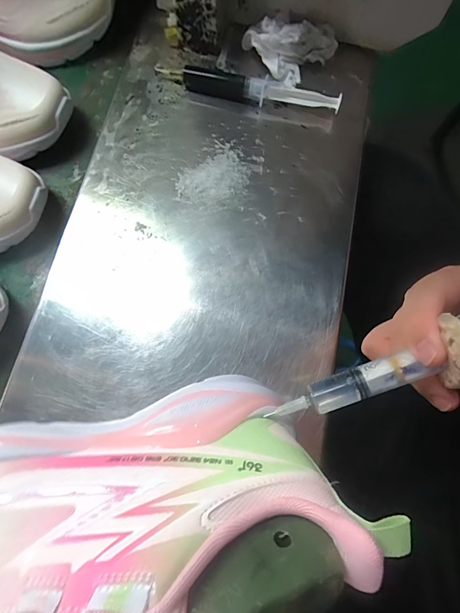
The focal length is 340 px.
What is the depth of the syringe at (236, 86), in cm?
30.6
